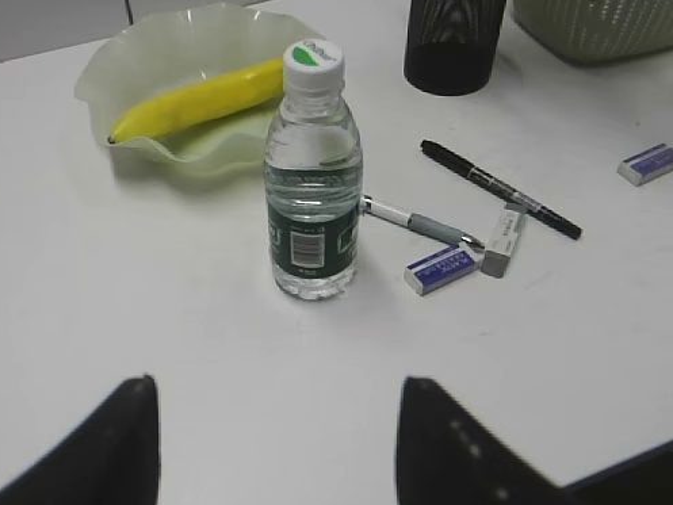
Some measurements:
Q1. Picture-wise, does getting the bottle to the eraser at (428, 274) require moving it down or up?
A) down B) up
A1. A

Q2. To move the bottle at (313, 159) onto the spot where the grey pen at (419, 224) is, which way and how far in camera left/right, up/down and forward/back?
A) left: 0.085 metres, up: 0.032 metres and forward: 0.115 metres B) right: 0.085 metres, up: 0.032 metres and forward: 0.115 metres C) right: 0.085 metres, down: 0.032 metres and forward: 0.115 metres D) left: 0.085 metres, down: 0.032 metres and forward: 0.115 metres
A2. C

Q3. are my fingertips left of the eraser?
A) Yes B) No
A3. A

